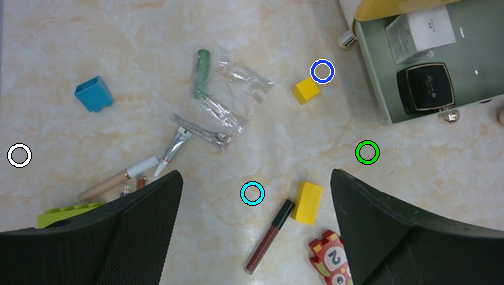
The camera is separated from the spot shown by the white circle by 33 centimetres.
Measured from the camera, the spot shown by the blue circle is 38 centimetres away.
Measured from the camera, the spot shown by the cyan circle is 34 centimetres away.
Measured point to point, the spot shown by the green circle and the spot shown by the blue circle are 13 centimetres apart.
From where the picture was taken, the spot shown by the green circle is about 36 centimetres away.
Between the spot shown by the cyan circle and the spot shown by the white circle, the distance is 30 centimetres.
